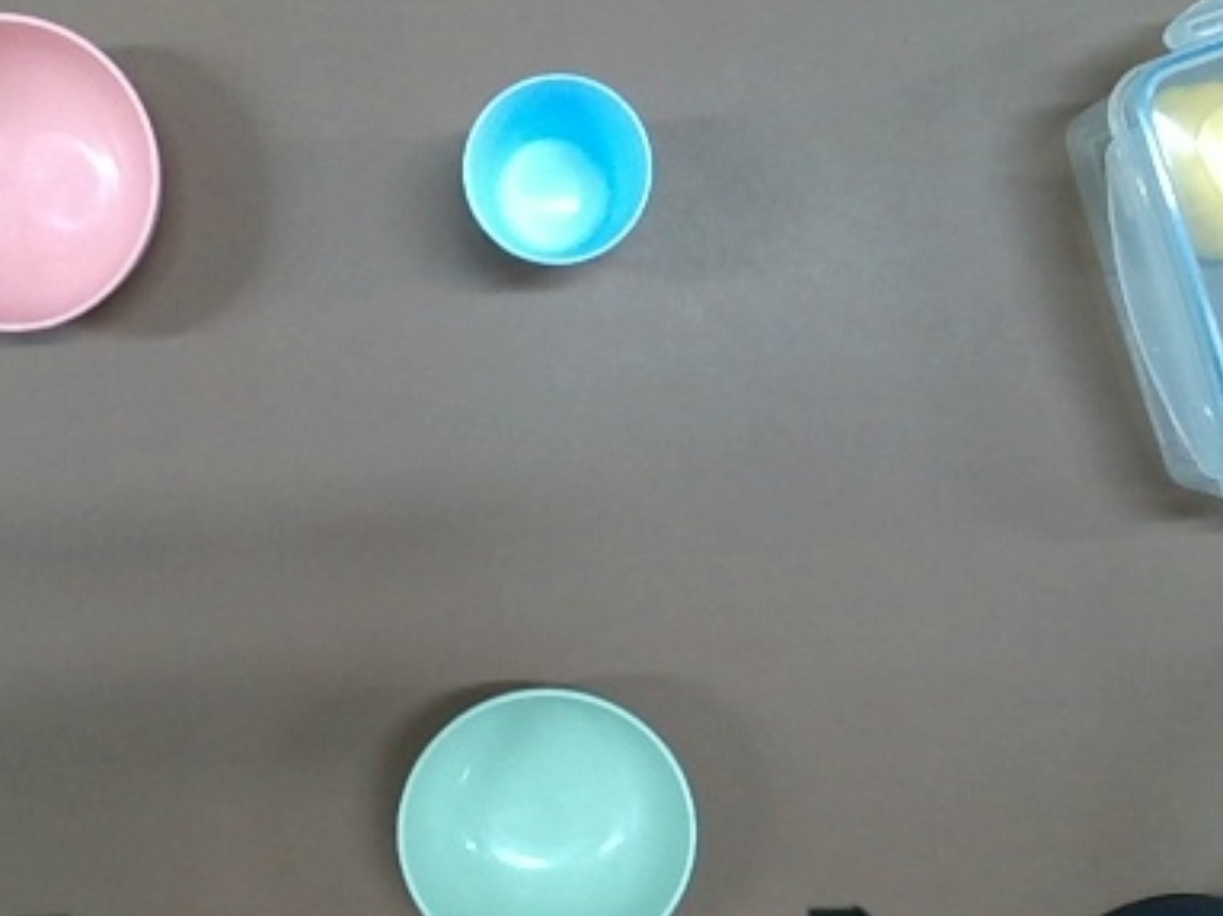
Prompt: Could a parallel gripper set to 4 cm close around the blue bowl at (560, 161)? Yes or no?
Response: No

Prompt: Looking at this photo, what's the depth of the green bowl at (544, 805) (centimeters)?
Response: 60.1 cm

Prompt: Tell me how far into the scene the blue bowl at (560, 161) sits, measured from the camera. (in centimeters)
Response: 56.9 cm

